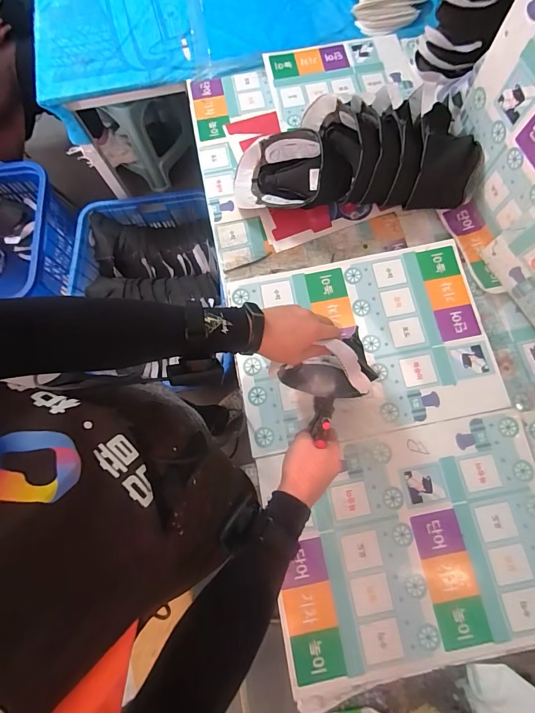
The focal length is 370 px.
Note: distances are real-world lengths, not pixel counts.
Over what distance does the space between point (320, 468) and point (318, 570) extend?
0.981 ft

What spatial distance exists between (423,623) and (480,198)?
86.2cm

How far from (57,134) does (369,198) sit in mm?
1965

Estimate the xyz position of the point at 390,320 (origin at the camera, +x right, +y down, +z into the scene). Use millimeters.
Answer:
(276, -82, 788)

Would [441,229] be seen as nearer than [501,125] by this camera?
No

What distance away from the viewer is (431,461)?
0.71 metres

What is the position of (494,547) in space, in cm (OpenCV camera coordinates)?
(42.3, 34.9, 66.6)

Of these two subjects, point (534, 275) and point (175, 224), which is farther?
point (175, 224)

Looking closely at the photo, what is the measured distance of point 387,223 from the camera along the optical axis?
0.85 meters

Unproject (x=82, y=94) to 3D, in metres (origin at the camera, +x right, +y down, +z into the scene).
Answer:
(-0.510, -0.733, 1.013)

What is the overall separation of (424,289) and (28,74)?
148.5 centimetres

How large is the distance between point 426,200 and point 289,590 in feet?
2.83

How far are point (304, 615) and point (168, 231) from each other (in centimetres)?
136.6

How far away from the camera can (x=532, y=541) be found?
0.66 meters

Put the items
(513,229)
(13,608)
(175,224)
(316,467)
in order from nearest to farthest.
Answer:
(13,608) → (316,467) → (513,229) → (175,224)

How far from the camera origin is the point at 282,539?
1.507 ft

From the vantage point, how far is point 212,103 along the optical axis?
989mm

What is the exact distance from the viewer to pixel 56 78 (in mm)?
1028

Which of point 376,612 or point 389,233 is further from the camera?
point 389,233

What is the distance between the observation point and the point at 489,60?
2.077ft

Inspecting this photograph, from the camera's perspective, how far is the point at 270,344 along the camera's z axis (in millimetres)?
481

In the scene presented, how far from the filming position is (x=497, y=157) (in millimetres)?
690

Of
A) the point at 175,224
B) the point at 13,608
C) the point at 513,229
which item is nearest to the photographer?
the point at 13,608
